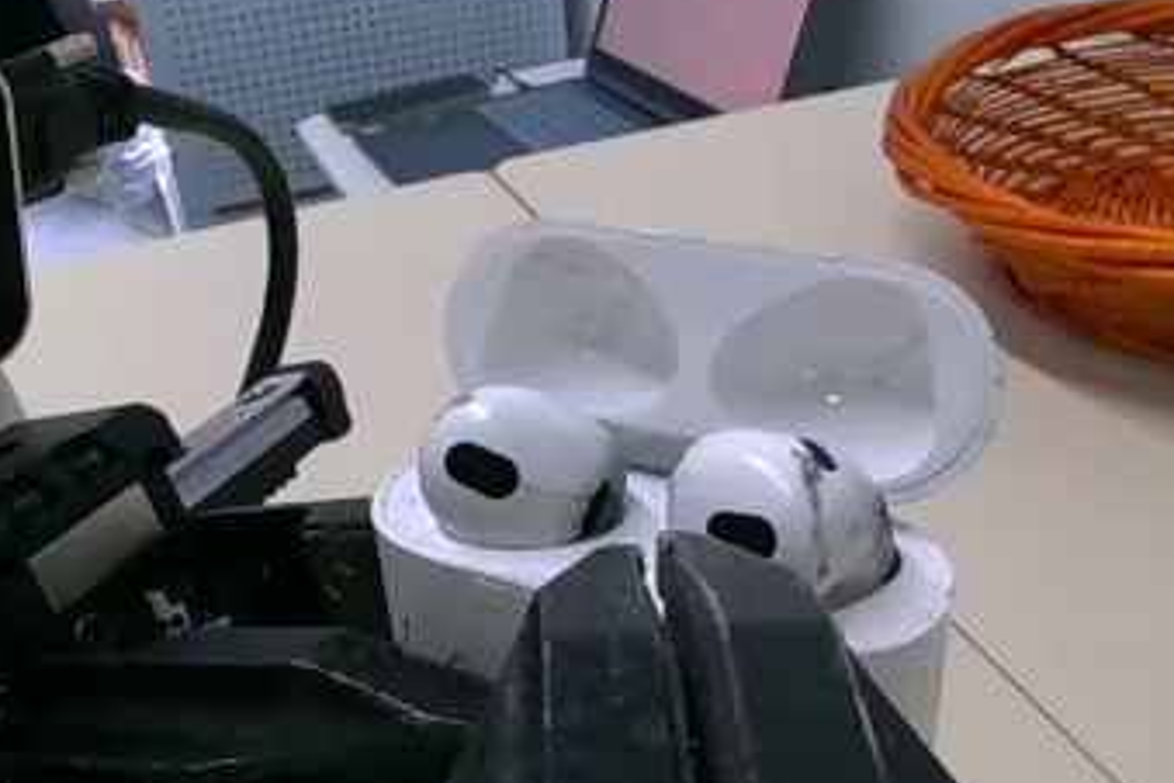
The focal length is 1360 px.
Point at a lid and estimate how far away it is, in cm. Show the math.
Location: (659, 334)
Edge pixels: (446, 326), (999, 396)
Apparent size = √((999 - 446)² + (396 - 326)²) = 557 px
True size ≈ 5.6 cm
Depth = focal length · true size / apparent size = 1360 · 5.6 / 557 = 13.7 cm
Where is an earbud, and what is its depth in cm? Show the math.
Location: (521, 472)
Edge pixels: (420, 469), (621, 469)
Apparent size = 621 - 420 = 201 px
True size ≈ 2.0 cm
Depth = focal length · true size / apparent size = 1360 · 2.0 / 201 = 13.5 cm
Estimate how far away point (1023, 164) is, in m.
0.624
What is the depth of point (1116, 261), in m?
0.463
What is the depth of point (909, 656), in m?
0.130
